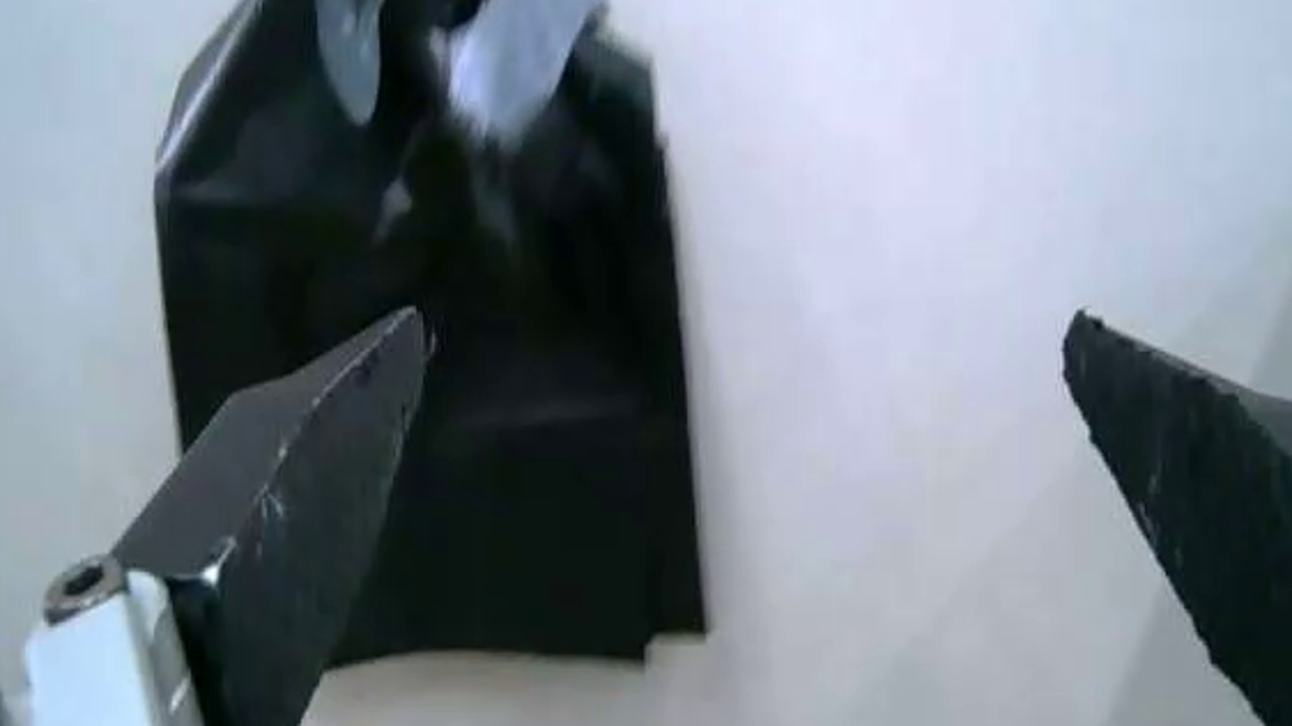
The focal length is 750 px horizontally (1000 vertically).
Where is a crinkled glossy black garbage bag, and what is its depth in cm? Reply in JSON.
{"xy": [539, 534], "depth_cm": 48.0}
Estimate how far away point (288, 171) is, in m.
0.443
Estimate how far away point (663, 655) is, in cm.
55.1
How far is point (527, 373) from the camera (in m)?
0.458
